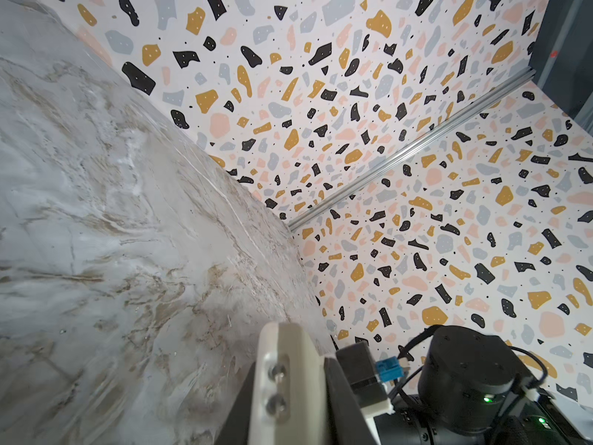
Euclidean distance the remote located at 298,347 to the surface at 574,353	90.5 cm
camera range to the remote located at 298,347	7.4 cm
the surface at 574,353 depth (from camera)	61.2 cm
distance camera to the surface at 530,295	68.4 cm
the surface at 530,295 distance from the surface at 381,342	41.4 cm
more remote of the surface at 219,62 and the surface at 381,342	the surface at 381,342
